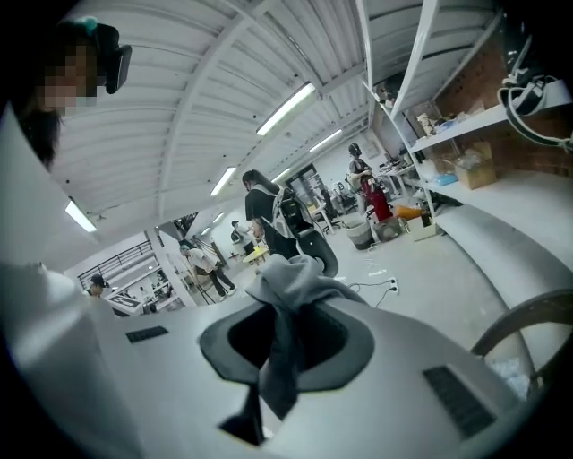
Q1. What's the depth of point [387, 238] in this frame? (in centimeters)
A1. Measured from the camera, point [387, 238] is 170.5 centimeters away.

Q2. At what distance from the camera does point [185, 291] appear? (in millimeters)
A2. The estimated depth of point [185, 291] from the camera is 2859 millimeters.

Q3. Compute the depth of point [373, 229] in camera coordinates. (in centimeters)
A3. Point [373, 229] sits 186.1 centimeters from the camera.

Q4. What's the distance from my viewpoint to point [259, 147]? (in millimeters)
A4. Relative to the camera, point [259, 147] sits at a depth of 3018 millimeters.

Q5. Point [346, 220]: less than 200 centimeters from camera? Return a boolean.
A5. false

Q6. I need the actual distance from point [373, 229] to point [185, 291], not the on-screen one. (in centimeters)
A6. The distance from point [373, 229] to point [185, 291] is 456.7 centimeters.

